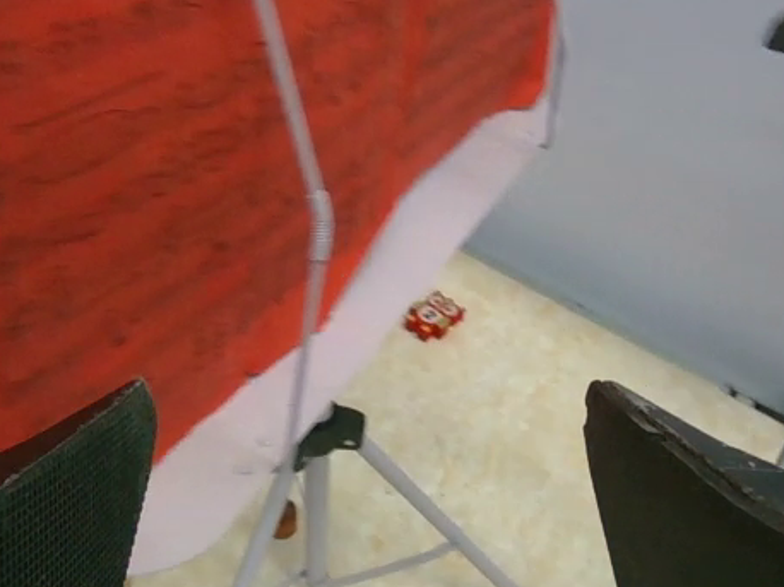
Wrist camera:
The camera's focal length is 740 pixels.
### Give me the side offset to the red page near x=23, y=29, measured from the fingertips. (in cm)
6.2 centimeters to the left

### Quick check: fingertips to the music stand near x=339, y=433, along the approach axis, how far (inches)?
6.7 inches

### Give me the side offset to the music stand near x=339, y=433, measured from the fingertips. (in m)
0.021 meters to the left

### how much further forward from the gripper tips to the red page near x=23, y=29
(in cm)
4.0 centimeters

